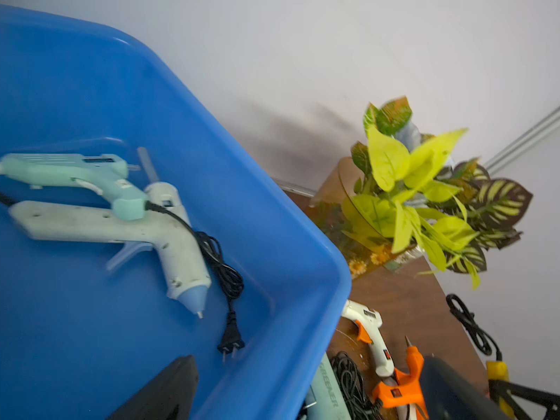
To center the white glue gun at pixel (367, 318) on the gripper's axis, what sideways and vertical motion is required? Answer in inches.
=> You'd move 4.3in right and 8.8in down.
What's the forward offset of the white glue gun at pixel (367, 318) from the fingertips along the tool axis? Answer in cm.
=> That'd be 23.2cm.
